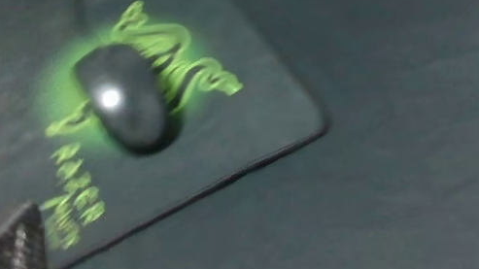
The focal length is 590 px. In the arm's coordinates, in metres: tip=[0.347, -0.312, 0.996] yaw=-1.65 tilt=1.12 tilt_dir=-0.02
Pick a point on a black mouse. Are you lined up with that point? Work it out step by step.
Black mouse: pixel (124, 96)
Spot straight below the gripper: below the picture
Gap right in the picture ≈ -0.110 m
Gap up in the picture ≈ 0.231 m
Picture right, in the arm's axes = (cos(yaw), sin(yaw)) = (cos(-1.65), sin(-1.65)) = (-0.079, -0.997)
Picture up, in the arm's axes = (-sin(yaw), cos(yaw)) = (0.997, -0.079)
Move = gap right · picture right + gap up · picture up = -0.110 · (-0.079, -0.997) + 0.231 · (0.997, -0.079) = (0.239, 0.091) m
New position = tip + move = (0.347, -0.312) + (0.239, 0.091) = (0.586, -0.221) m
Distance to move = √(0.239² + 0.091²) = 0.256 m
Lined up (within 0.02 m)? 0.256 ≥ 0.02, so no
